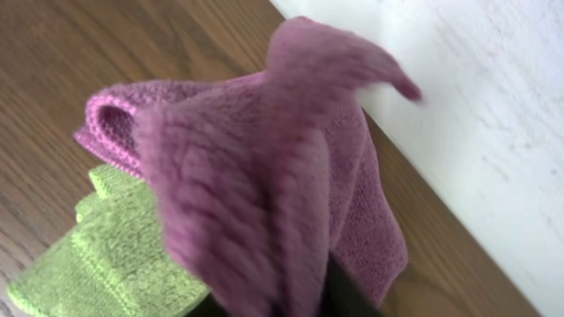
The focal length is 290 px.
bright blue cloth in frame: Nope.
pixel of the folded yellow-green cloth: (105, 255)
